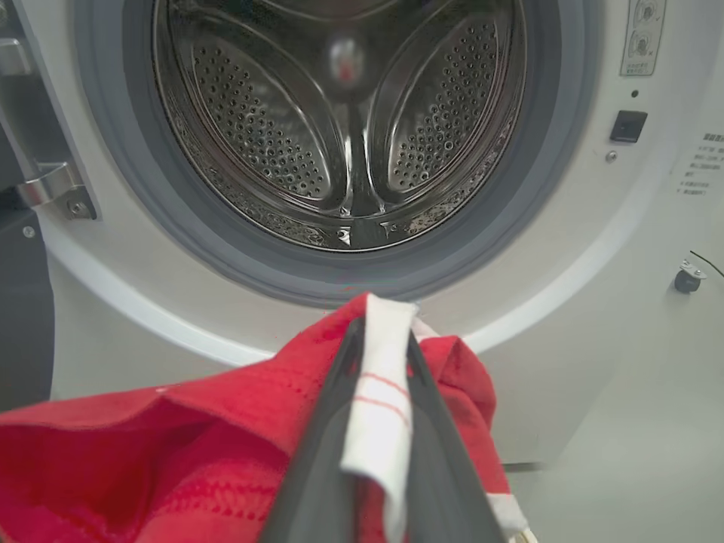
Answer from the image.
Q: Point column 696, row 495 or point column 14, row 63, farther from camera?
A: Point column 696, row 495, I'd say.
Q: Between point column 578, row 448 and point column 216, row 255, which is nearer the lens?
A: It's point column 216, row 255.
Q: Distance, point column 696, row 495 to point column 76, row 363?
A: ~29.3 inches
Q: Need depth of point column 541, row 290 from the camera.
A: Close to 12.5 inches.
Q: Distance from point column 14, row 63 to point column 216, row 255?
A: Around 6.4 inches, point to point.
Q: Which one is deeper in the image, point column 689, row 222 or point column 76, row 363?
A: It's point column 76, row 363.
